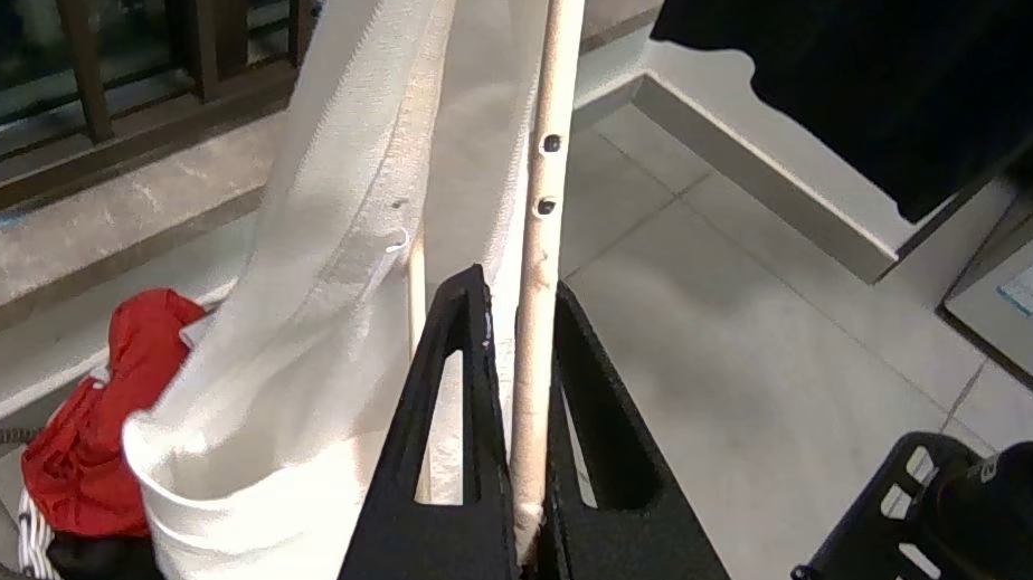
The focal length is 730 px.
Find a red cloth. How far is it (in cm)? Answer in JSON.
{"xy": [82, 485], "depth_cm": 57.0}
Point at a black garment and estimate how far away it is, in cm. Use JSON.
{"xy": [106, 569], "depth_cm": 56.0}
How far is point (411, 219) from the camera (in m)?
0.168
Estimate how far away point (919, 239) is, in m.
1.319
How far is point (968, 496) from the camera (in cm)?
49.9
